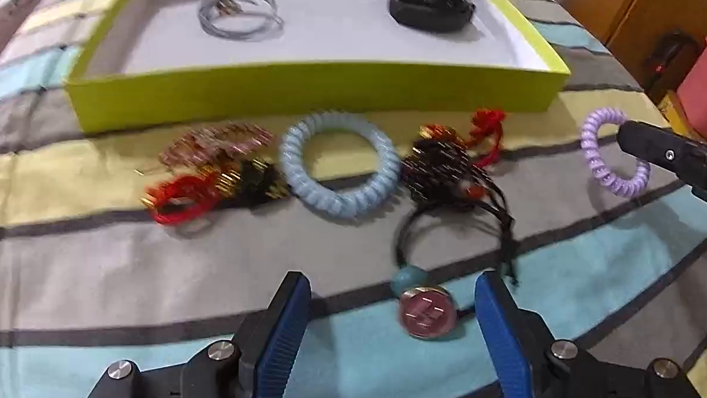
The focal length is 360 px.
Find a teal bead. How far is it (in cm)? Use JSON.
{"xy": [411, 276], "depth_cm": 12.7}
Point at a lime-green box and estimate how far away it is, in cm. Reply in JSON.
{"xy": [352, 31], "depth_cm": 22.5}
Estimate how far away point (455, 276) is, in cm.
14.1
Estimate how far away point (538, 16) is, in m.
0.32
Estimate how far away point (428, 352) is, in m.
0.12
